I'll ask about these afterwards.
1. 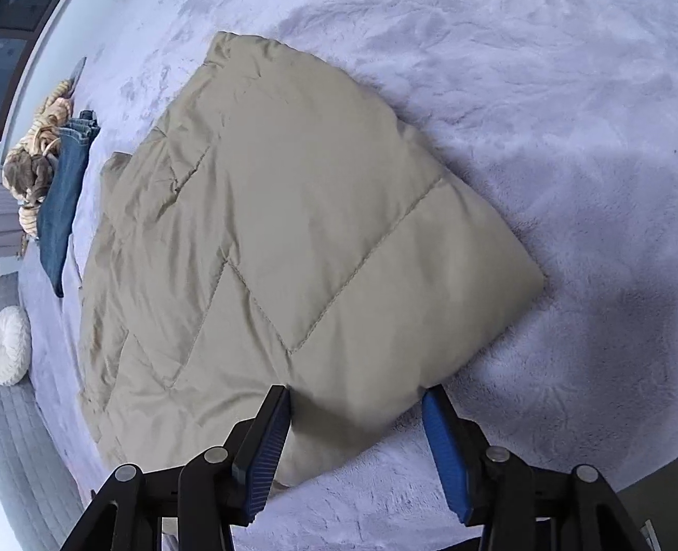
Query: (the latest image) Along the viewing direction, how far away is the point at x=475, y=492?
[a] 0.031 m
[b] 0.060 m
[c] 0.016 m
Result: b
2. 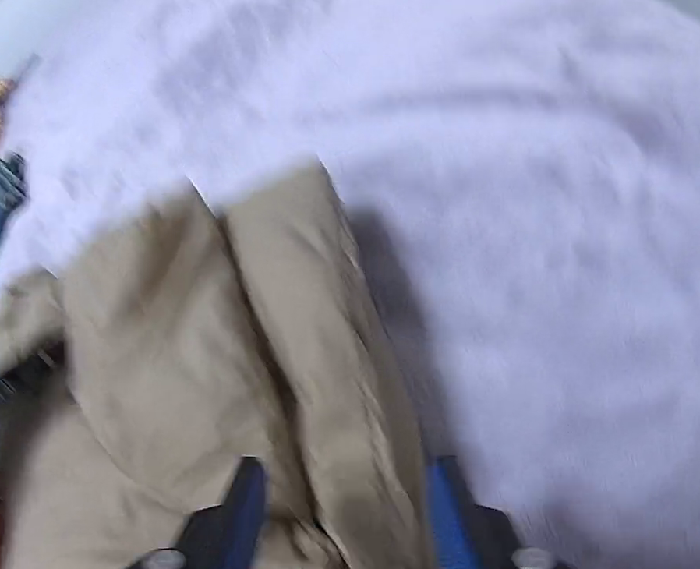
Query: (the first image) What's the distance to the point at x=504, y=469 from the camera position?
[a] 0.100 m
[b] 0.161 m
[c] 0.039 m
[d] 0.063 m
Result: d
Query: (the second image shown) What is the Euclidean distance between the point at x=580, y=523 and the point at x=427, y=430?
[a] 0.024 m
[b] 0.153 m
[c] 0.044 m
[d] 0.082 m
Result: d
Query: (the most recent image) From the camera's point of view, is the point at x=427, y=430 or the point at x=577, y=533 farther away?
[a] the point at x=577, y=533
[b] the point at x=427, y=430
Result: b
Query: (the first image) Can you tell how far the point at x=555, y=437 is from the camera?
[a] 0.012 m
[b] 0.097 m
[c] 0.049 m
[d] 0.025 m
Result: b
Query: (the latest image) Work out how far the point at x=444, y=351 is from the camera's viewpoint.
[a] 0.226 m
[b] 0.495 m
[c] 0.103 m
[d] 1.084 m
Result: a
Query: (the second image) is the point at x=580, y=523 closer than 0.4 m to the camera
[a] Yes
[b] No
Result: a
